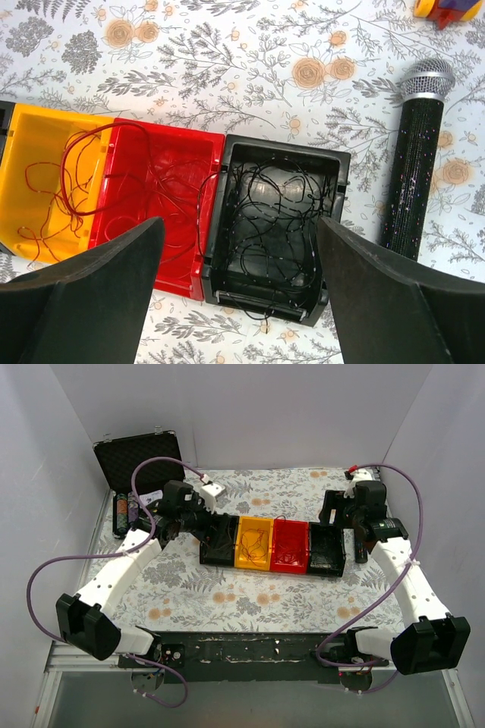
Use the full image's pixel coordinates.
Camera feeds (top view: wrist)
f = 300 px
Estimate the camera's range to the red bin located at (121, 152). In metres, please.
Somewhere near 0.312 metres.
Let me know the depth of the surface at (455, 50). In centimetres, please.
Its depth is about 34.4 centimetres.
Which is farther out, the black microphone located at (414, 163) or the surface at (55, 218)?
The surface at (55, 218) is farther.
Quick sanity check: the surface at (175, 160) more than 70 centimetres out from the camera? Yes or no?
No
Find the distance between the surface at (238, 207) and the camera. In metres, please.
It's about 0.357 metres away.
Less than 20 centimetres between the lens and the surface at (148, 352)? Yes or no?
No
